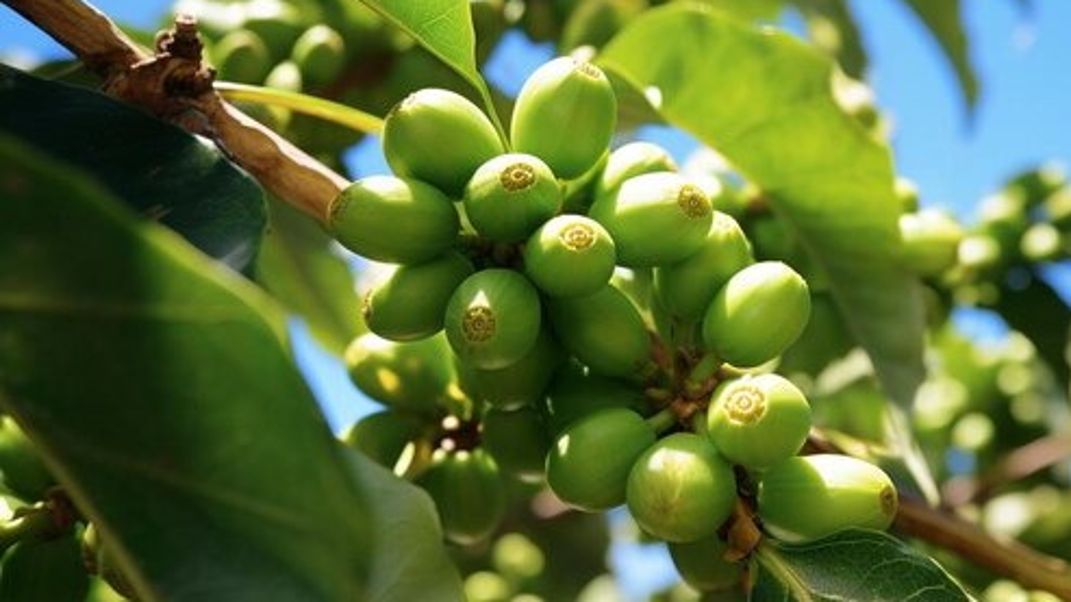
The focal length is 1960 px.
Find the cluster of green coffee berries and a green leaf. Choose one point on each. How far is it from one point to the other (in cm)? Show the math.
Cluster of green coffee berries: at (594, 327), depth: about 20.7 cm
Green leaf: at (783, 157), depth: about 25.4 cm
Gap in the image plane: about 3.0 cm
Depth gap = 25.4 - 20.7 = 4.7 cm
Straight-line distance = sqrt(gap in the image plane^2 + depth gap^2) = sqrt(3.0^2 + 4.7^2) = 5.6 cm
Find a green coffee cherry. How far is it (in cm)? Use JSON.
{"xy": [824, 496], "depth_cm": 20.0}
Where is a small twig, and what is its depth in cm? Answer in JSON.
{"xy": [989, 548], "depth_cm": 23.9}
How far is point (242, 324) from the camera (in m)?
0.154
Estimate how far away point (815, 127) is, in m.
0.252
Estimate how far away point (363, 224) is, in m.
0.199
